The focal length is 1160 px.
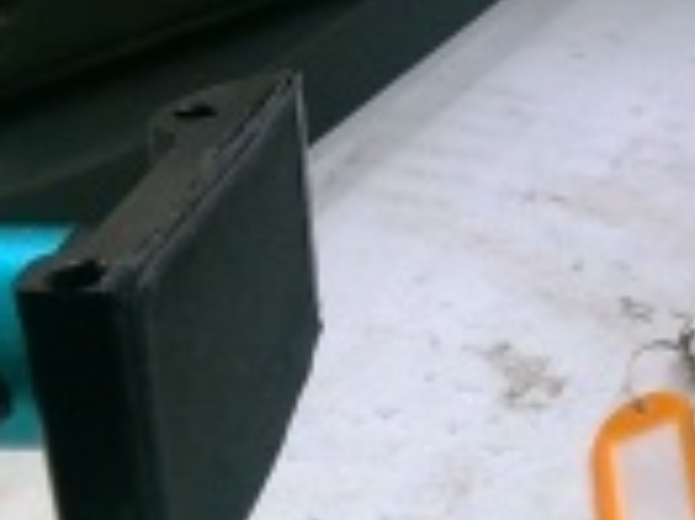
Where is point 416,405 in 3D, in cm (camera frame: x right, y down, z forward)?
(1.6, 3.0, 24.4)

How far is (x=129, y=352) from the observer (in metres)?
0.081

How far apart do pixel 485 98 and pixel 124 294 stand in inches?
10.43

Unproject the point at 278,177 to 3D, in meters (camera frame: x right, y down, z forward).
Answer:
(-0.005, -0.007, 0.104)

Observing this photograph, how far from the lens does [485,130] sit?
320mm

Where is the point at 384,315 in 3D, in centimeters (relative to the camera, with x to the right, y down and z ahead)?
(1.0, 1.2, 26.9)

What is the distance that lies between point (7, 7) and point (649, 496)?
249mm

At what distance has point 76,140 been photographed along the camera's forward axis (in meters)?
0.358

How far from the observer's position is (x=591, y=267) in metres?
0.266

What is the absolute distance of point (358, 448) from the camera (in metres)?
0.239

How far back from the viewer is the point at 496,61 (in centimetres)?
35.2

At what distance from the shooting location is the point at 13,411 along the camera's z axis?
0.090m

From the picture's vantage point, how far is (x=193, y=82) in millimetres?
373

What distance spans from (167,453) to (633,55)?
0.930 feet

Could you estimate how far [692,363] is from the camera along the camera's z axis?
22.9 centimetres
